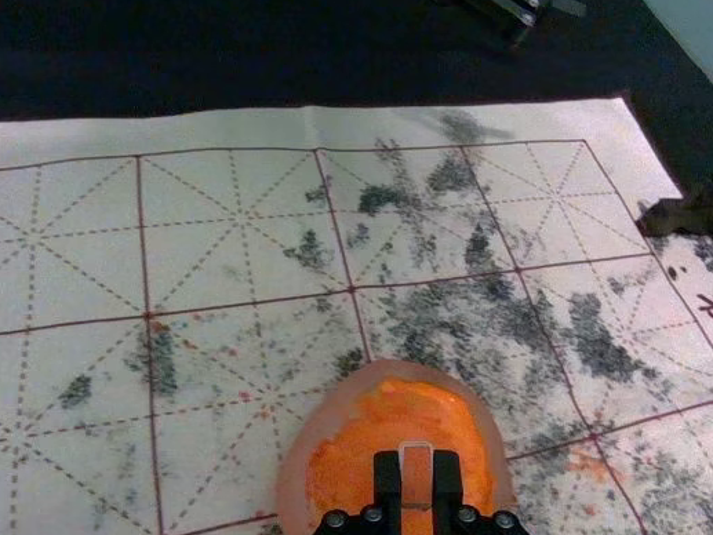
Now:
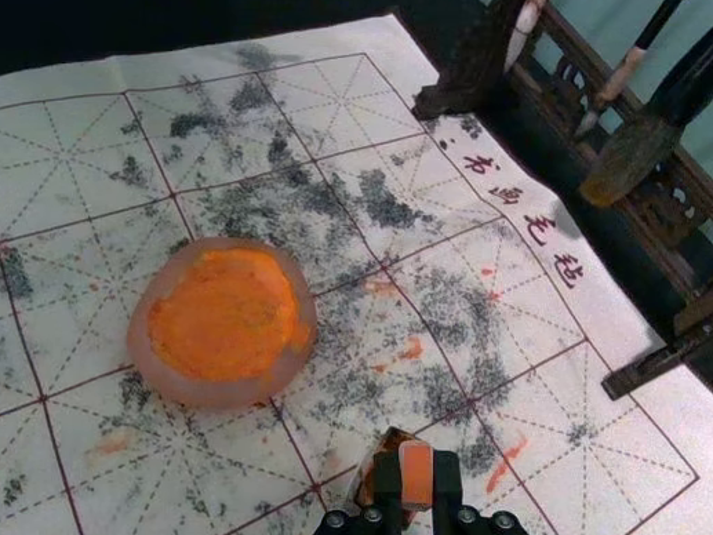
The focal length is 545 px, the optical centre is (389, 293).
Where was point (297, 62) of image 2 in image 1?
[507, 141]
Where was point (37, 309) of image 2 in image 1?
[178, 415]
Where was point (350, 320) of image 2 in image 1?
[546, 505]
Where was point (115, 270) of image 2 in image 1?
[272, 378]
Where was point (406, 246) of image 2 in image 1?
[623, 410]
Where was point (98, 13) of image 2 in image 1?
[302, 54]
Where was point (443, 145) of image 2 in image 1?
[672, 274]
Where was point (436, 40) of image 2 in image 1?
[669, 136]
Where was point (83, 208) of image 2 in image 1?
[249, 288]
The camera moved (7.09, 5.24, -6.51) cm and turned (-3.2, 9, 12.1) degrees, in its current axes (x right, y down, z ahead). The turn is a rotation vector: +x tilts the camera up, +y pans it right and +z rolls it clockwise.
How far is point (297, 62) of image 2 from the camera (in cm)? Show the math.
Match in image 1: (507, 141)
Lens distortion: small
Corrected for the turn = (507, 141) rotated by (3.2, -9, -12.1) degrees = (384, 98)
Shift in x = 384 - 297 = 87 px
Pixels from centre = 384 - 389 = -5 px
Depth = (focal length * move right - pixels from centre * move ahead) / shift = (545 * 7.09 - (-5) * (-6.51)) / 87 = (3864.05 - 32.55) / 87 = 3831.5 / 87 = 44.0 cm
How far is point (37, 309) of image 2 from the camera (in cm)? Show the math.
Match in image 1: (178, 415)
Lens distortion: small
Corrected for the turn = (178, 415) rotated by (3.2, -9, -12.1) degrees = (107, 444)
Shift in y = 444 - 309 = 135 px
Pixels from centre = 444 - 293 = 151 px
Depth = (focal length * move down - pixels from centre * move ahead) / shift = (545 * 5.24 - 151 * (-6.51)) / 135 = (2855.8 - (-983.01)) / 135 = 3838.81 / 135 = 28.4 cm
